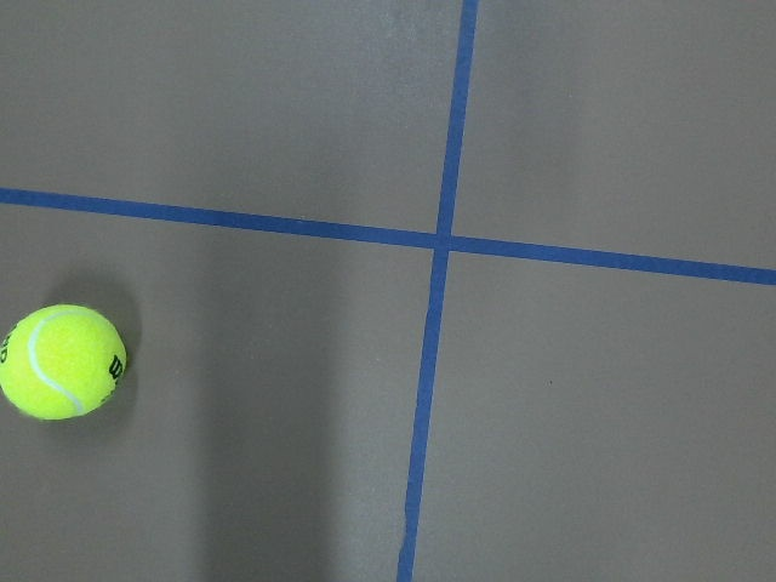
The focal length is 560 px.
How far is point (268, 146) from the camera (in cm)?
37.1
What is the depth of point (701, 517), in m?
0.371
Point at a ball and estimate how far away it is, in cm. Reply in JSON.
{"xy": [63, 357], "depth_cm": 31.3}
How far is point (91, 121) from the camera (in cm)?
37.3
